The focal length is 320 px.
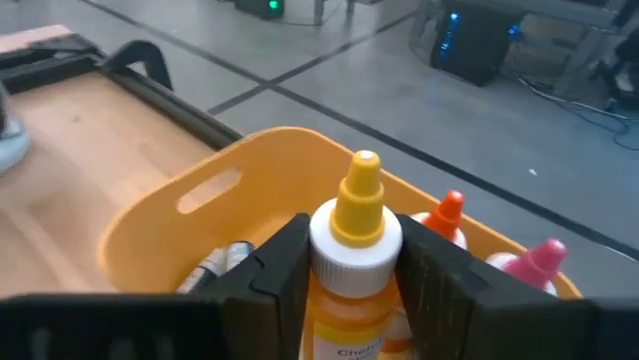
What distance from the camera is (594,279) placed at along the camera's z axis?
1.24 metres

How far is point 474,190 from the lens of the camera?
158.0 centimetres

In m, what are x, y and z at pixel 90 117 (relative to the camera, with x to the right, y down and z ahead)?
(-0.251, -0.067, 0.353)

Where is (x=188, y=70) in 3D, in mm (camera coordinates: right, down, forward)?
(-923, -760, 2282)

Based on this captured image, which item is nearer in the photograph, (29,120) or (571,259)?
(29,120)

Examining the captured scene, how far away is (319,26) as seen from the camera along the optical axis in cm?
310.7

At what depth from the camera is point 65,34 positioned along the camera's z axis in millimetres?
451

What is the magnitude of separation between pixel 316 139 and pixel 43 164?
265mm

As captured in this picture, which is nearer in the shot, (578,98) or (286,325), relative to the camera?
(286,325)

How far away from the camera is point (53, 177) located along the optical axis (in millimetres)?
285

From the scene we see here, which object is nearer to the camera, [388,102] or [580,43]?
[388,102]

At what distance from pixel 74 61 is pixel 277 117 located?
5.040 feet

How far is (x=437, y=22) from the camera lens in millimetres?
2692

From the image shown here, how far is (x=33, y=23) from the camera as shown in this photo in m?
2.64

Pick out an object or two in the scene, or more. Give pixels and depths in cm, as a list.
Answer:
- yellow-capped bottle (356, 250): 8.7 cm

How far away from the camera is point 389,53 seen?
108.78 inches

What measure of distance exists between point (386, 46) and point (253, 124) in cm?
164.7

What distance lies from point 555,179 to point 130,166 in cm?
197.6
